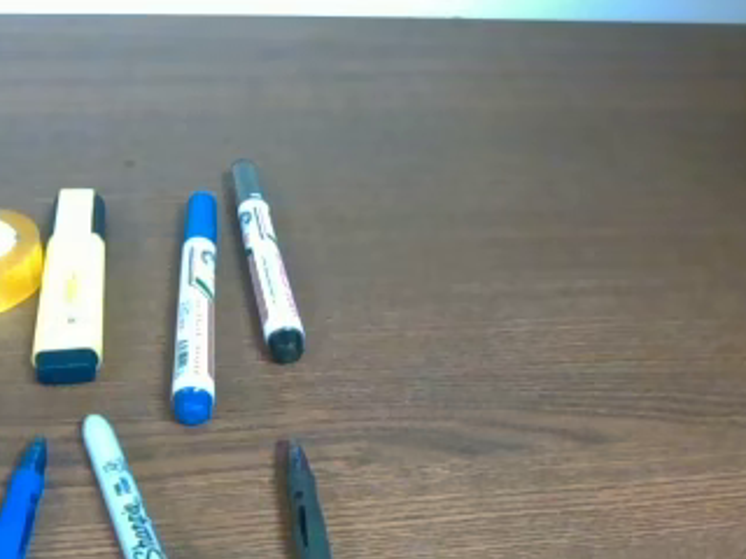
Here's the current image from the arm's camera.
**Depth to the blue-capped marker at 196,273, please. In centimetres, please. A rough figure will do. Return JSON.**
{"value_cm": 33}

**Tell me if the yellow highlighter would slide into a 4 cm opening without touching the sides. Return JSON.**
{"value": true}

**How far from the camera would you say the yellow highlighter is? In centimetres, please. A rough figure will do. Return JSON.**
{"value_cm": 31}

